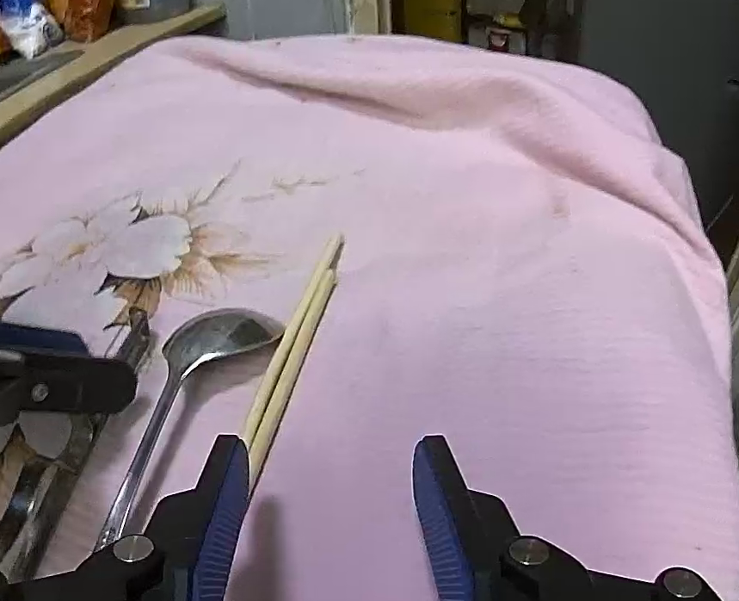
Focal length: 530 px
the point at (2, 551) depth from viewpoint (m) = 0.12
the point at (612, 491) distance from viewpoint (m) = 0.13
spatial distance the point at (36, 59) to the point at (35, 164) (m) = 0.47
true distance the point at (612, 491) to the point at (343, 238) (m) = 0.15
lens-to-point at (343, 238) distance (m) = 0.23
